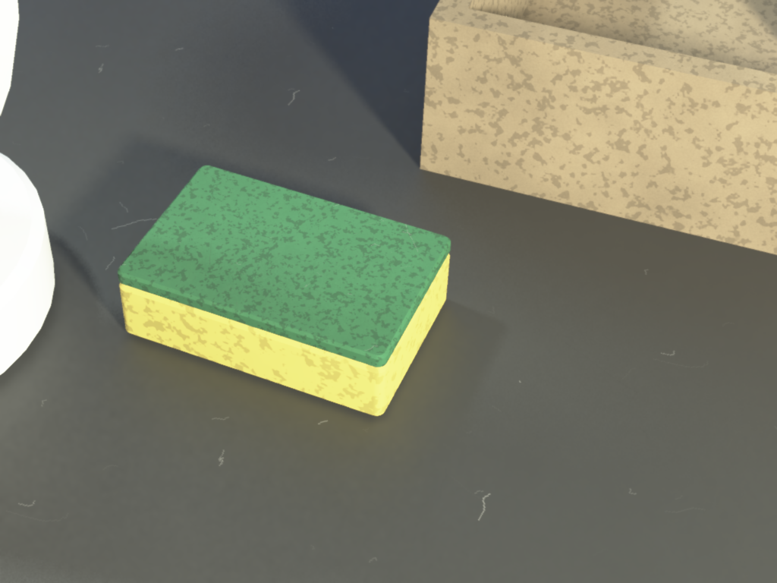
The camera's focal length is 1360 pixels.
Q: Tell me the distance between the camera and the sponge at (x=287, y=288). [centimetres]
A: approximately 47.9 centimetres
Q: What's the z-distance of point (x=10, y=408) from the camera, in centimetres?
A: approximately 47.7 centimetres
Q: Which lies at the greater depth: point (x=178, y=511) or point (x=576, y=196)?
A: point (x=576, y=196)
Q: I want to know how far point (x=775, y=159) is from the camera. [centimetres]
A: approximately 51.7 centimetres
Q: What's the range from the camera to point (x=542, y=378), in centimetres?
A: approximately 49.5 centimetres
